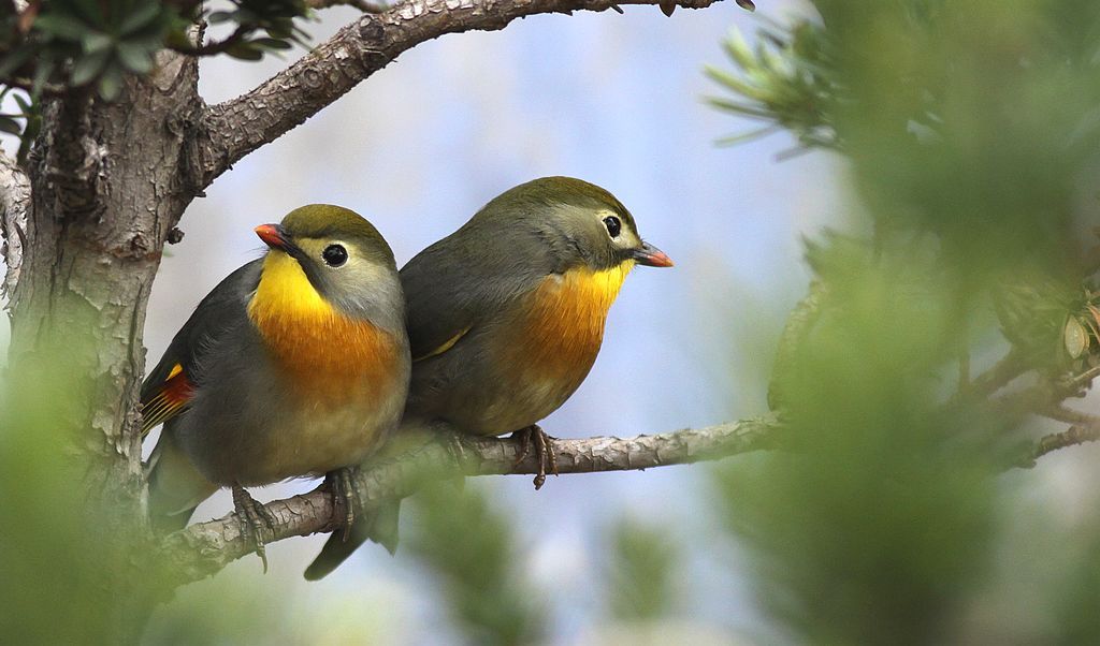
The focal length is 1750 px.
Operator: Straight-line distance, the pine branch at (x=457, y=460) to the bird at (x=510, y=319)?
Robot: around 47 millimetres
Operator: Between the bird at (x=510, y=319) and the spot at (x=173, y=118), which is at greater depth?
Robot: the bird at (x=510, y=319)
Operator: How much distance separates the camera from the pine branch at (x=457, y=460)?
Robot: around 500 millimetres
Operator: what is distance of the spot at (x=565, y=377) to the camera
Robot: around 525 millimetres
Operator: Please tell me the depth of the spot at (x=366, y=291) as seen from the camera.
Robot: around 500 millimetres
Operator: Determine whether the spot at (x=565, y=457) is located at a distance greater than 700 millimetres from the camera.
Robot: no
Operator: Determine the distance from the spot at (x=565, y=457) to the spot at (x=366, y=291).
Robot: around 75 millimetres
